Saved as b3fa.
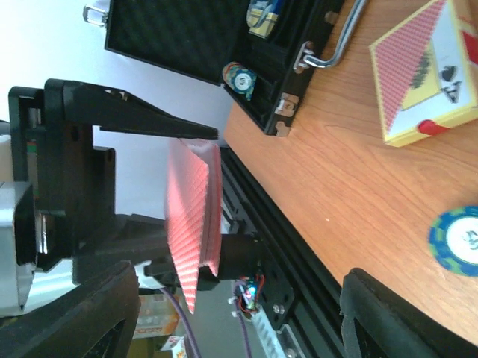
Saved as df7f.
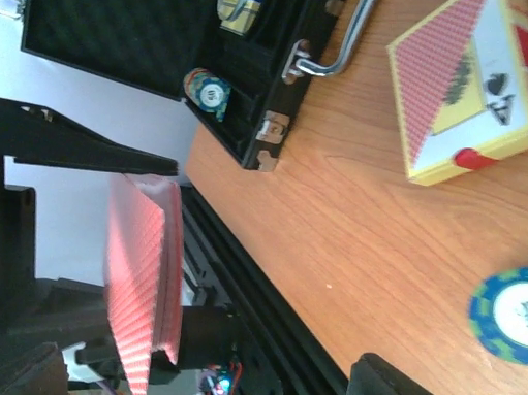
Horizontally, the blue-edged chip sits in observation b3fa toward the right.
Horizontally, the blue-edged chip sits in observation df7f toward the right.
